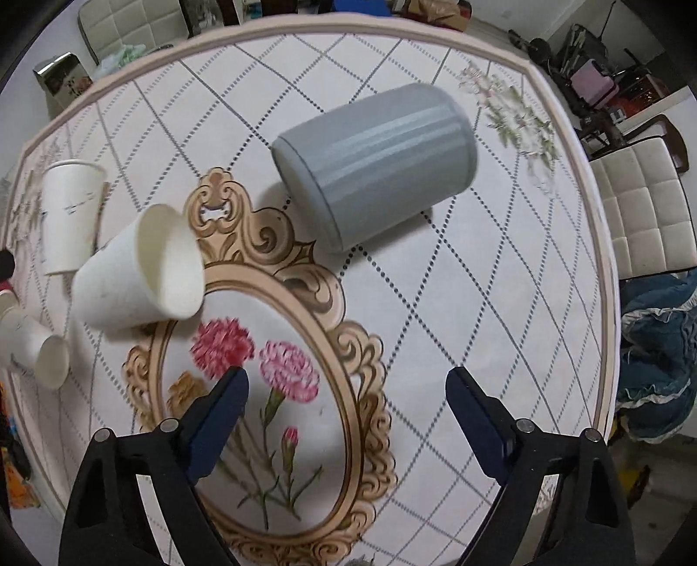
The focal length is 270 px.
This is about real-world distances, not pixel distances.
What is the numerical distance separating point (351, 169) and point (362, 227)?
0.031 m

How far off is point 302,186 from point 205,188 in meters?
0.110

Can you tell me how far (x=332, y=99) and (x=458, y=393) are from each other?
9.20 inches

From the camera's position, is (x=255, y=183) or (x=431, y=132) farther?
(x=255, y=183)

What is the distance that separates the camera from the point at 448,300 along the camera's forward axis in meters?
0.191

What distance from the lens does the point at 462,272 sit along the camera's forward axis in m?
0.193

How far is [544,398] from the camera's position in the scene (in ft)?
0.662

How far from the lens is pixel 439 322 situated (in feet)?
0.621

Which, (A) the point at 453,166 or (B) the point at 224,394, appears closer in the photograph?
(B) the point at 224,394

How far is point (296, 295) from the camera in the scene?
0.178m

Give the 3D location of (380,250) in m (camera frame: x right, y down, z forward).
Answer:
(0.024, -0.032, 0.186)

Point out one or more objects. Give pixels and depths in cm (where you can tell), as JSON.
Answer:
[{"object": "white padded chair", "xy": [645, 209]}, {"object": "white cup", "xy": [140, 274], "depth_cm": 10.2}, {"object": "grey mug", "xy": [379, 160], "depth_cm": 11.2}]

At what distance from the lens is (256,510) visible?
0.165 m

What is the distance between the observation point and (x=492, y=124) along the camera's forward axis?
0.207 m

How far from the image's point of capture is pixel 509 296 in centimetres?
19.8

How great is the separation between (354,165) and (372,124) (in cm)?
2.6

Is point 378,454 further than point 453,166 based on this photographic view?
Yes

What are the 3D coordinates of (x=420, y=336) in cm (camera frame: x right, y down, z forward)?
(5.4, 2.9, 18.7)
